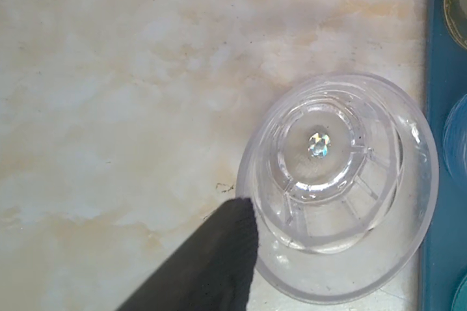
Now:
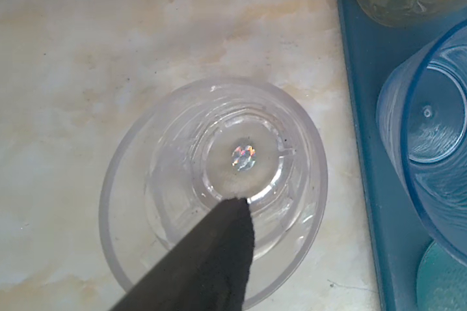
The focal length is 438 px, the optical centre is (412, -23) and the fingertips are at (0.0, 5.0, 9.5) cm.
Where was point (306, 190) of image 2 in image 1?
[391, 193]
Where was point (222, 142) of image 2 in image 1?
[299, 125]
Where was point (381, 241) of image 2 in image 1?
[428, 256]
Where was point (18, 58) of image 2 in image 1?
out of view
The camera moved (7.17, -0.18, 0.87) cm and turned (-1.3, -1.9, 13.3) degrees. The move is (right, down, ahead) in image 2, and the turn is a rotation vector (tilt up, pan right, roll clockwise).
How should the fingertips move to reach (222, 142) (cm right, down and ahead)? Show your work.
Match in image 1: (299, 125)
Lens distortion: small
Without the rotation = (299, 125) rotated by (1.3, 1.9, -13.3) degrees = (350, 133)
Shift in x = 350 - 222 = 128 px
Pixels from centre = 350 - 412 = -62 px
Depth = (focal length × move right - pixels from centre × move ahead) / shift = (438 × 7.17 - (-62) × 0.87) / 128 = (3140.46 - (-53.94)) / 128 = 3194.4 / 128 = 25.0 cm
Right of the camera ≈ -10.9 cm
Down from the camera ≈ 8.8 cm
Offset = (right, down, depth) - fingertips = (-10.9, 8.8, 25.0) - (0.0, 5.0, 9.5) = (-10.9, 3.8, 15.5) cm
Between the fingers? no
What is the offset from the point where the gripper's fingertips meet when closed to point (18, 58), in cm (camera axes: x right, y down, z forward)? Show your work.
Match in image 1: out of view, so can't triangulate
Depth ≈ 23.6 cm
Right of the camera ≈ -21.3 cm
Down from the camera ≈ 4.1 cm
Offset = (right, down, depth) - fingertips = (-21.3, 4.1, 23.6) - (0.0, 5.0, 9.5) = (-21.3, -0.9, 14.1) cm
Between the fingers? no
